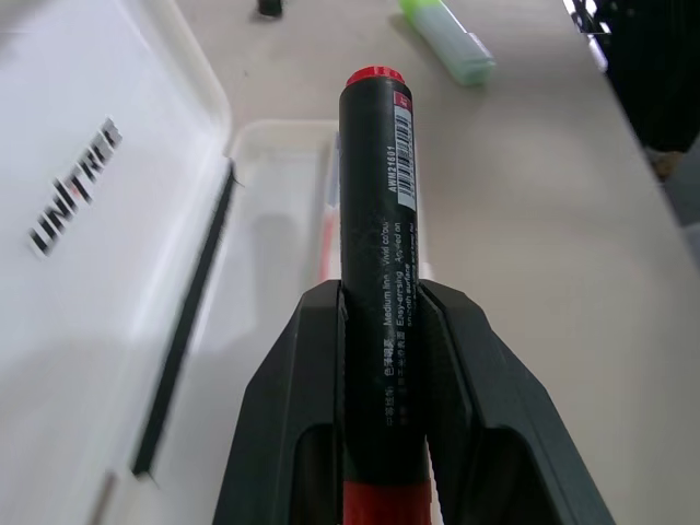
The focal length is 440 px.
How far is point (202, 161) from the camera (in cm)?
18.6
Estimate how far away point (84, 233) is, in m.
0.123
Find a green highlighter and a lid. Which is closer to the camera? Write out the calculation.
Green highlighter: pixel (463, 54), depth: about 27.0 cm
Lid: pixel (115, 128), depth: about 13.9 cm
Compare the depths: 13.9 < 27.0
Closer: lid
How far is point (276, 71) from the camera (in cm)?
27.4
